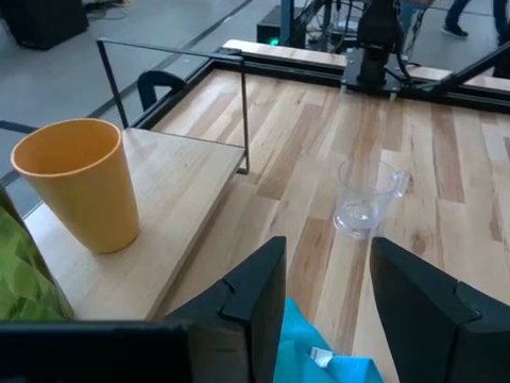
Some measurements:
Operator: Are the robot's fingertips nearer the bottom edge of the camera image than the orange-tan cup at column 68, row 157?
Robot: yes
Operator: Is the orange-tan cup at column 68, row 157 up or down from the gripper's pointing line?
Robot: down
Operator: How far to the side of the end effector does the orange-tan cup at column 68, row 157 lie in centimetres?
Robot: left by 24.0 centimetres
